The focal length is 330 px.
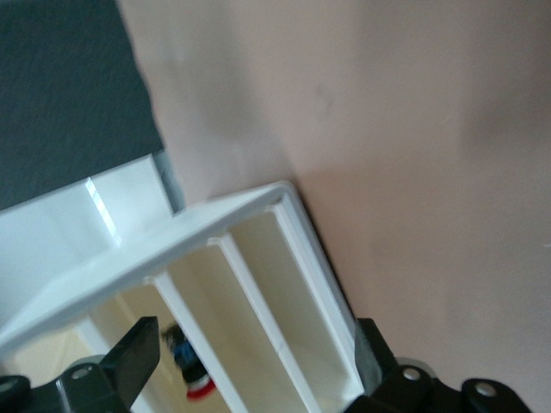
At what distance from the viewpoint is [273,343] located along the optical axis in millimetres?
336

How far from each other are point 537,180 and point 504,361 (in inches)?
5.55

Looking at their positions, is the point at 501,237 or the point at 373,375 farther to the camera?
the point at 501,237

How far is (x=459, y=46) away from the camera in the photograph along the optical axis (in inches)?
6.54

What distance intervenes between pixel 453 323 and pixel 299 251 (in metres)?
0.155

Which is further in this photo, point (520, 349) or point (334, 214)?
point (334, 214)

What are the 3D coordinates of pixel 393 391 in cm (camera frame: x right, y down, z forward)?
(3.4, 5.3, 9.6)

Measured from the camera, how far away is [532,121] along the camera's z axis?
6.09 inches

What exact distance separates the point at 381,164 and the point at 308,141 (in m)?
0.082

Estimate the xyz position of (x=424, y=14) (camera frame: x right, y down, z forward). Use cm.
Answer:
(7.6, -10.3, 17.3)

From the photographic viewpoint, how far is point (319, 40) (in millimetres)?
239

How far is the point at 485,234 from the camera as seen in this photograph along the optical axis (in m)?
0.200

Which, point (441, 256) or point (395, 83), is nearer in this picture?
point (395, 83)

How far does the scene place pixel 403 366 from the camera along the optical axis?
0.109m

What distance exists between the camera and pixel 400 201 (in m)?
0.244

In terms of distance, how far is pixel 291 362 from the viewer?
1.139ft

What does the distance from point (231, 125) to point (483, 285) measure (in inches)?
12.61
